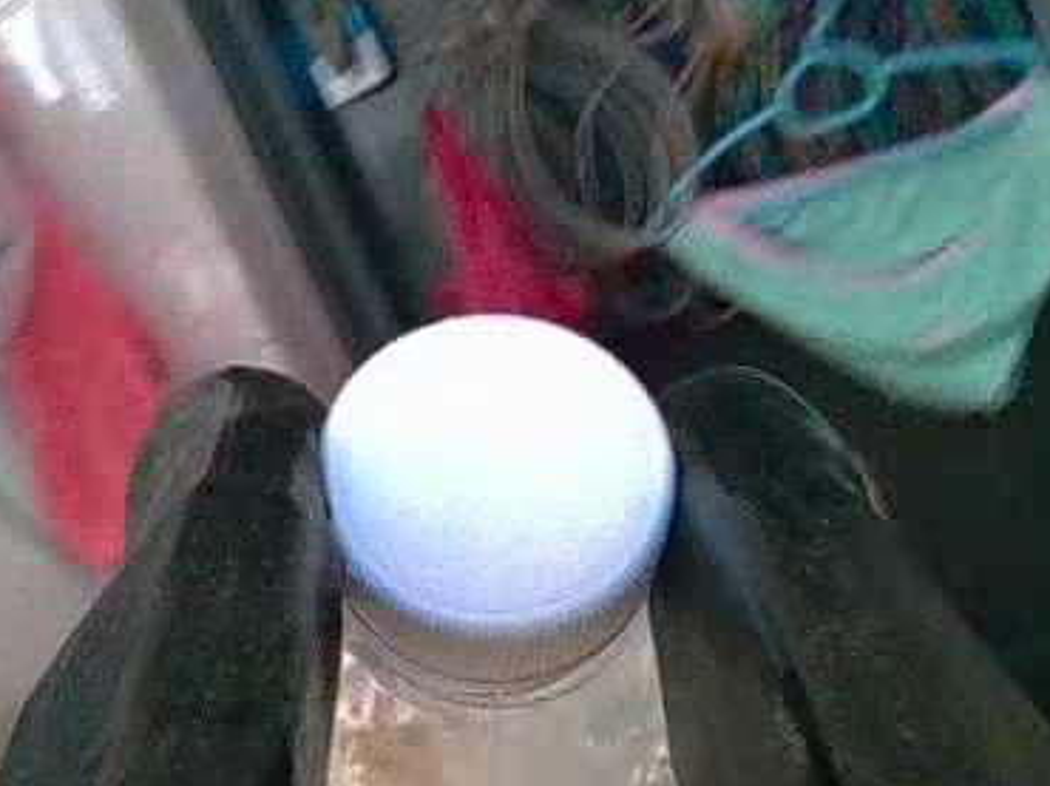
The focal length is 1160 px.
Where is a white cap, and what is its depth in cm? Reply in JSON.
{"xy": [495, 452], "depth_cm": 9.0}
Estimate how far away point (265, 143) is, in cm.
83.9
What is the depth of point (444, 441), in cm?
9.1
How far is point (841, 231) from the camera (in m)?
0.709
